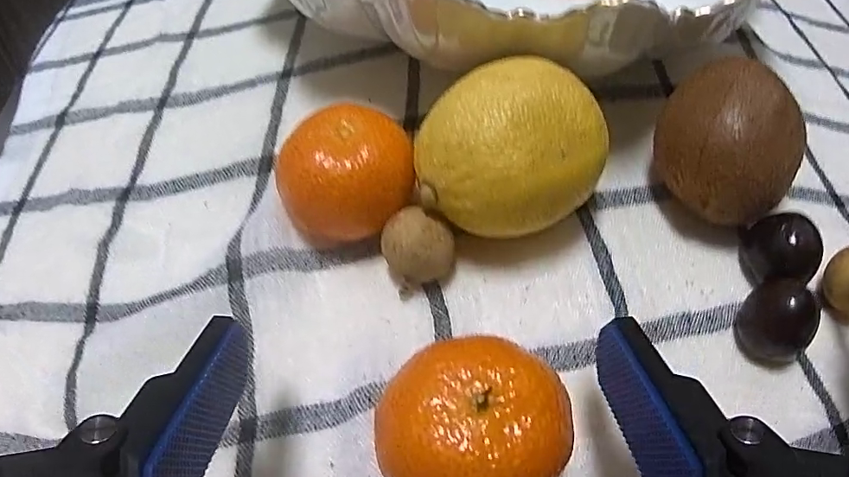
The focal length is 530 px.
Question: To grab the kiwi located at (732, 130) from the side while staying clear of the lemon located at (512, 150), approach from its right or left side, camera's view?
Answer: right

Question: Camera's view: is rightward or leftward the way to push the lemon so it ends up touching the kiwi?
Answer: rightward

